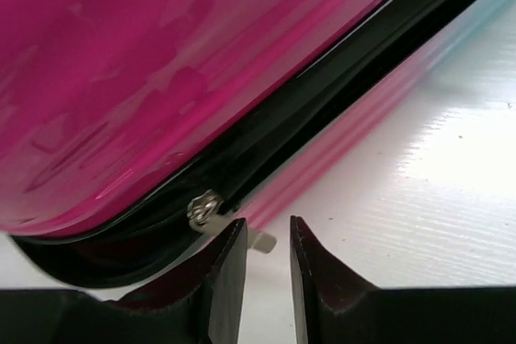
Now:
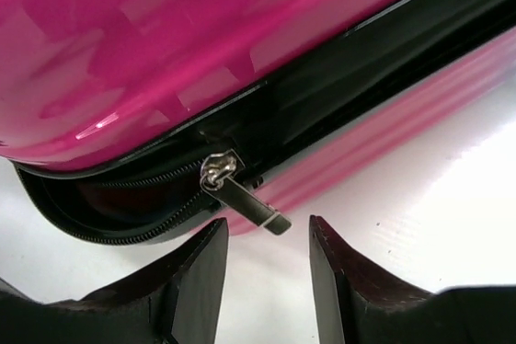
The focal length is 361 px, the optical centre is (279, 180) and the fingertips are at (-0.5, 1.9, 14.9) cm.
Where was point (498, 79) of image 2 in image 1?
[416, 81]
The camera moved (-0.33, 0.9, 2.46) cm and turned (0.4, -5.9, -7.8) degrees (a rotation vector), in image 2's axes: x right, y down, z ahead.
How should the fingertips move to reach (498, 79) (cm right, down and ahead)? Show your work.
Match in image 1: (416, 81)
Lens distortion: small, but the parallax is too slight for a reliable depth
Estimated depth ≈ 21.6 cm
Right of the camera ≈ 13.3 cm
Down from the camera ≈ -6.1 cm
From the fingertips = (right, down, depth) - fingertips = (13.3, -6.1, 21.6) - (-0.5, 1.9, 14.9) = (13.8, -8.0, 6.7) cm
Between the fingers? no
